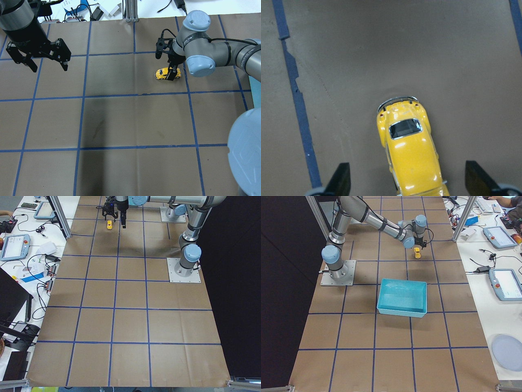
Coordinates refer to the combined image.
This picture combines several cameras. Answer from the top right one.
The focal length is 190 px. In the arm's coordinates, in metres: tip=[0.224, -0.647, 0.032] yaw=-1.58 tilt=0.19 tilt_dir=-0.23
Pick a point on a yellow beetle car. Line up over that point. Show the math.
Yellow beetle car: pixel (409, 151)
Where the gripper would land: (406, 166)
Offset right in the image ≈ 0.002 m
Offset up in the image ≈ 0.014 m
Image right, in the arm's axes = (cos(yaw), sin(yaw)) = (cos(-1.58), sin(-1.58)) = (-0.009, -1.000)
Image up, in the arm's axes = (-sin(yaw), cos(yaw)) = (1.000, -0.009)
Move = offset right · image right + offset up · image up = 0.002 · (-0.009, -1.000) + 0.014 · (1.000, -0.009) = (0.014, -0.002) m
Goal = tip + move = (0.224, -0.647) + (0.014, -0.002) = (0.238, -0.649) m
Length of the move = √(0.014² + (-0.002)²) = 0.014 m
Lined up before moving (within 0.02 m)? 0.014 < 0.02, so yes
